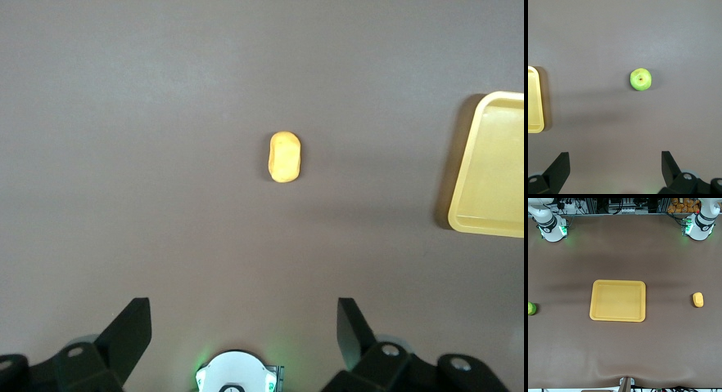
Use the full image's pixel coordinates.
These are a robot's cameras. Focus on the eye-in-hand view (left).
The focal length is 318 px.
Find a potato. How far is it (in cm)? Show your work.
Location: (285, 156)
Edge pixels: (284, 131), (284, 182)
Size in pixels = 182 − 131 = 51 px
Actual size ≈ 9.1 cm
Distance = focal length × actual size ÷ size in pixels = 318 × 9.1 ÷ 51 = 56.7 cm
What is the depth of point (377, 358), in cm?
10.1
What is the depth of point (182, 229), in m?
0.662
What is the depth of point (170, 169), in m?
0.630
